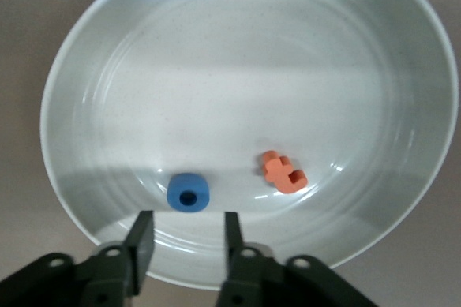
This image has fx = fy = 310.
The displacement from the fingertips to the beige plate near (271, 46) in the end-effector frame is 0.040 meters right, 0.096 meters up and 0.006 meters back.
